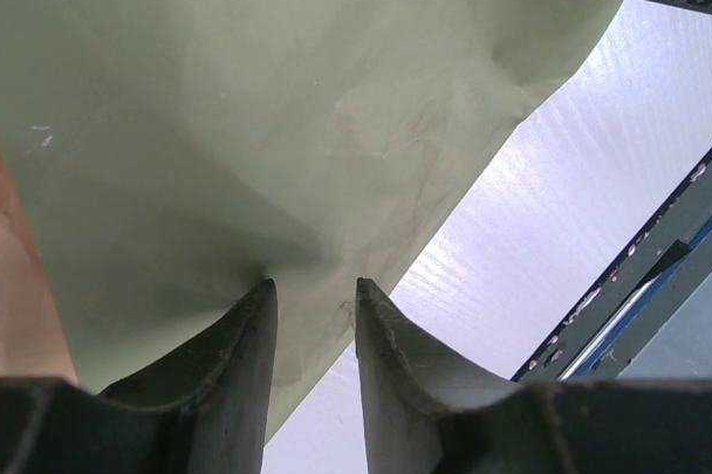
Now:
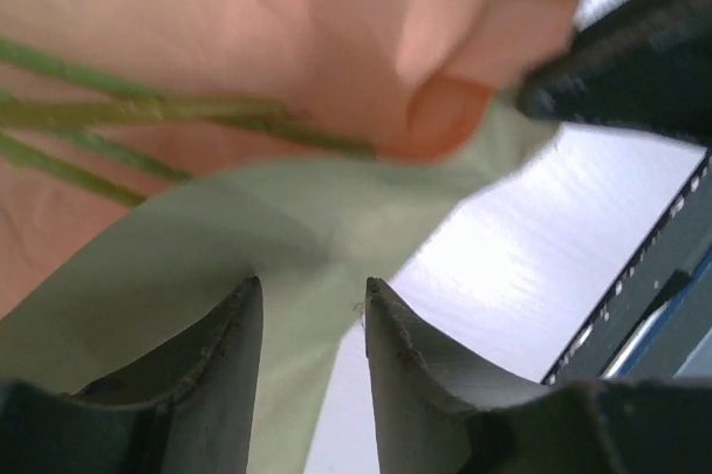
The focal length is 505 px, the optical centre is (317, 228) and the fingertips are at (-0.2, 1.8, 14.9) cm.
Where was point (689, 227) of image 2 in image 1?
[700, 197]
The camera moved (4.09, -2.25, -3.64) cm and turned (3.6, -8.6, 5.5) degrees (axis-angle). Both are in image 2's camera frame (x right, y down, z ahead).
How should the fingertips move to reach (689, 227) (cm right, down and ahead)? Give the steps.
Same point in image 1: (700, 197)
Lens distortion: small
With the camera's turn undone = (700, 197) rotated by (-3.6, 8.6, -5.5) degrees = (829, 181)
Shift in x = 829 - 689 = 140 px
Pixels from centre = 829 - 317 = 512 px
Depth = (focal length × move right - pixels from centre × move ahead) / shift = (505 × 4.09 - 512 × (-3.64)) / 140 = (2065.45 - (-1863.68)) / 140 = 3929.13 / 140 = 28.1 cm
Right of the camera ≈ 21.0 cm
Down from the camera ≈ 0.0 cm
Offset = (right, down, depth) - fingertips = (21.0, 0.0, 28.1) - (-0.2, 1.8, 14.9) = (21.2, -1.8, 13.2) cm
Between the fingers? no
